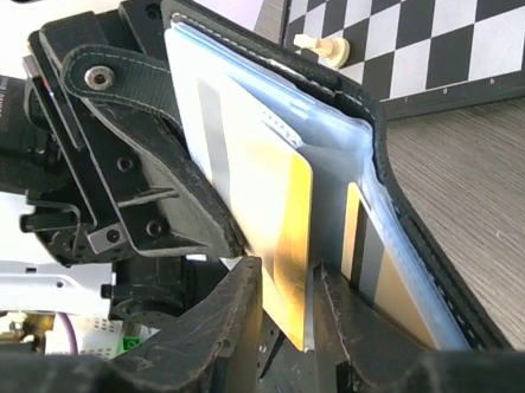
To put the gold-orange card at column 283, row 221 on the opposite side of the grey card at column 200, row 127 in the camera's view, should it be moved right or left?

left

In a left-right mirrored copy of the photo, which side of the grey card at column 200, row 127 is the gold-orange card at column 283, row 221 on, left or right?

left

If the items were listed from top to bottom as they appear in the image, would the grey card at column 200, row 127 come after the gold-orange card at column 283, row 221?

no

